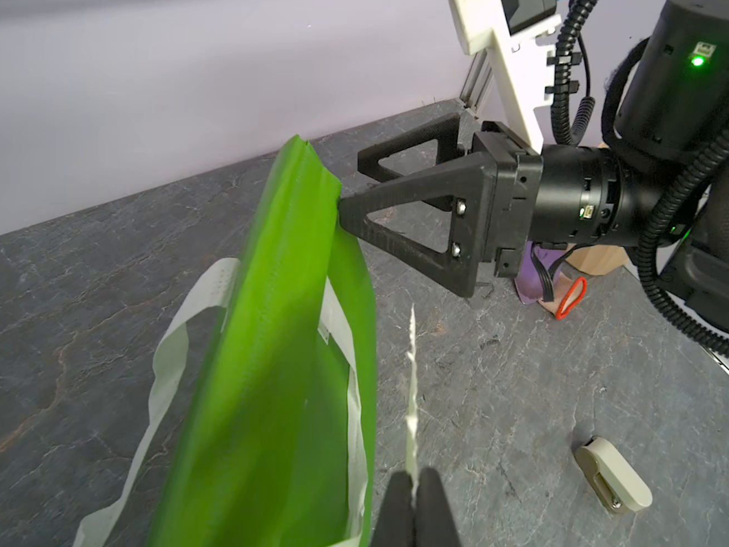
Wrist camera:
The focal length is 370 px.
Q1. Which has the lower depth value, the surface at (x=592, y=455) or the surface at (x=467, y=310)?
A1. surface at (x=592, y=455)

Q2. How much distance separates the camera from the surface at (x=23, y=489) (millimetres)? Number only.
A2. 296

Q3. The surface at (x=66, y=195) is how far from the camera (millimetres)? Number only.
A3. 409

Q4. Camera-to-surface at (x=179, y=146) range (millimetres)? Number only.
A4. 441

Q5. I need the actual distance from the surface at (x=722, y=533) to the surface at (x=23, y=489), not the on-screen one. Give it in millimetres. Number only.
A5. 626

